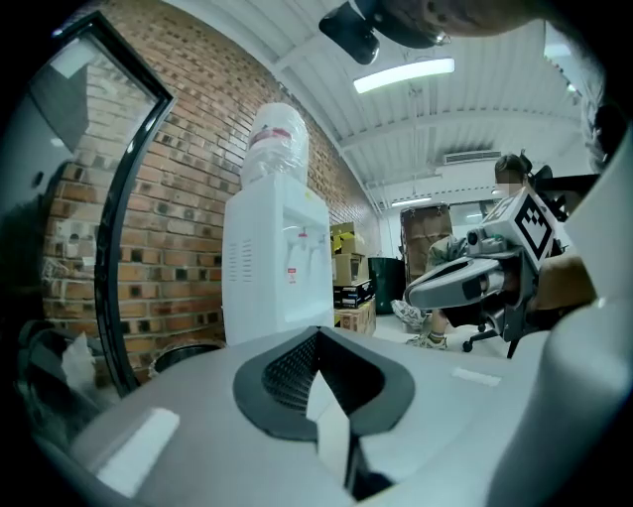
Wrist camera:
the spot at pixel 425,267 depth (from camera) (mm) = 1063
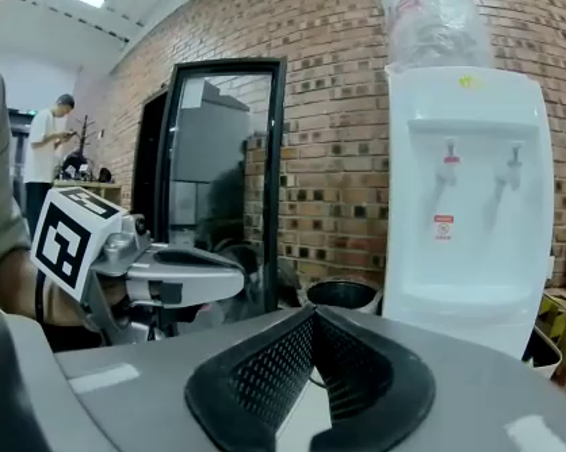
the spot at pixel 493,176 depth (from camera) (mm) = 228
